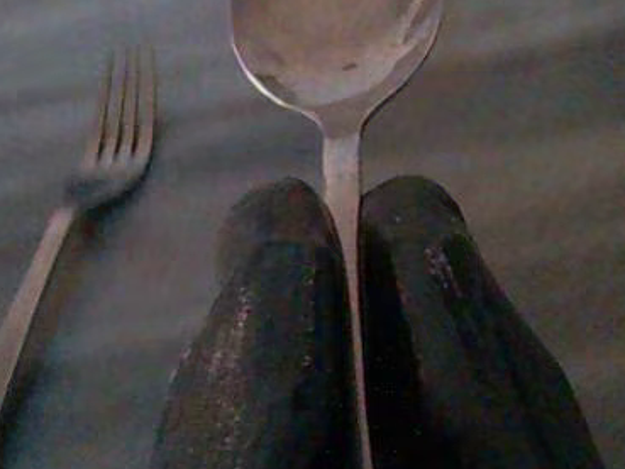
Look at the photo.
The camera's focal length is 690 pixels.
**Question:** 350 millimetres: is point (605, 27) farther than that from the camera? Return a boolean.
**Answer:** false

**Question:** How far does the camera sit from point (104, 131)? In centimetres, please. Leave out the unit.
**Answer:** 21.4

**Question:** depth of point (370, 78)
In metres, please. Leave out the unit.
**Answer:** 0.122

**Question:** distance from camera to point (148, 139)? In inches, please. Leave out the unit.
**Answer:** 8.0

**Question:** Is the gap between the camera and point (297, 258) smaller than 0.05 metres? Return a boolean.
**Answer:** false

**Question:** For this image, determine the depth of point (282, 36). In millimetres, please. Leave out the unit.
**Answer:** 124

